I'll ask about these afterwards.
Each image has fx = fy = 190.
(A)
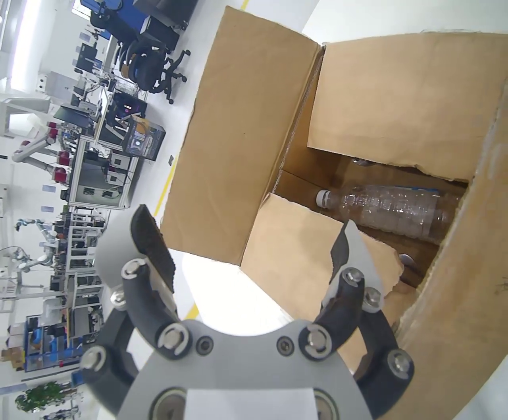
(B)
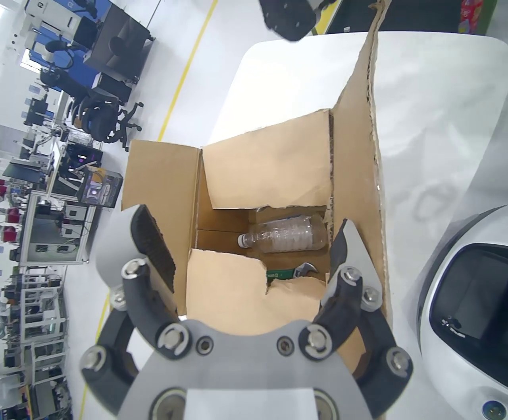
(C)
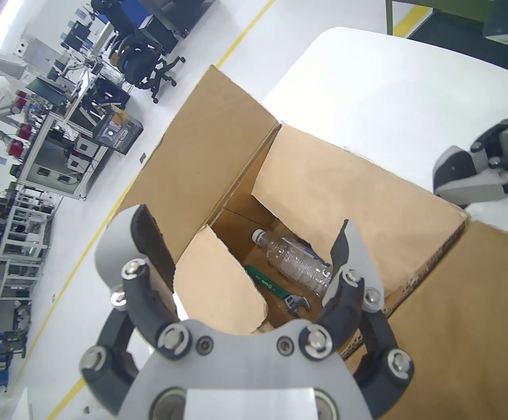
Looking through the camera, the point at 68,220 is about 10.6 feet away.
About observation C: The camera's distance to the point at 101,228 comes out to 7.8 feet.
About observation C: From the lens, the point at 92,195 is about 9.4 feet away.
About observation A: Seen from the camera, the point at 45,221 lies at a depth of 14.7 feet.
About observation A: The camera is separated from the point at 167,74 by 8.1 feet.
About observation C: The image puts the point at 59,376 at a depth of 6.6 feet.
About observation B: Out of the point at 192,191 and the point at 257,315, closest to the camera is the point at 257,315.
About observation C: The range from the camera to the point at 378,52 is 1.3 feet.
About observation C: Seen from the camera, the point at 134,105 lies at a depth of 10.0 feet.
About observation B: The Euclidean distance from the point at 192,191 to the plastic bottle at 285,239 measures 0.6 feet.
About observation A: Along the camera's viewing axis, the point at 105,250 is 0.3 feet out.
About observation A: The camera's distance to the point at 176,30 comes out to 9.3 feet.
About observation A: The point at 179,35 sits 9.3 feet from the camera.
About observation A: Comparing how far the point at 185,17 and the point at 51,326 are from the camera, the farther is the point at 51,326.
